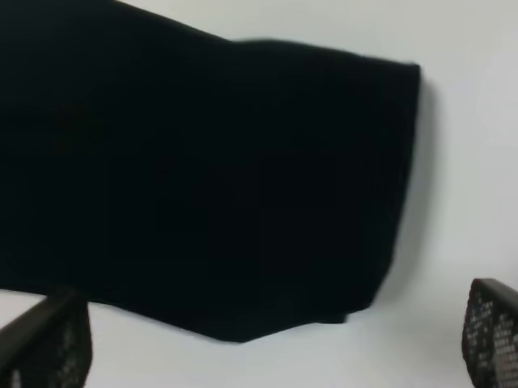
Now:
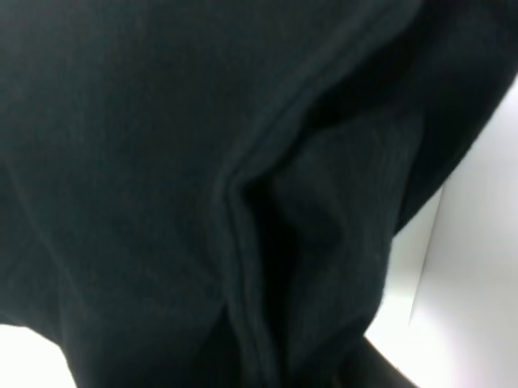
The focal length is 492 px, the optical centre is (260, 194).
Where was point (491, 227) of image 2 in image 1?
out of view
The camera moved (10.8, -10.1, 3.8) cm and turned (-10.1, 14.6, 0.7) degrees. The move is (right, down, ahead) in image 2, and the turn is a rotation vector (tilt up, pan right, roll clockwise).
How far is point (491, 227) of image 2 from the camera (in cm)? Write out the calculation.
In image 1: out of view, so can't triangulate
Depth ≈ 37.2 cm
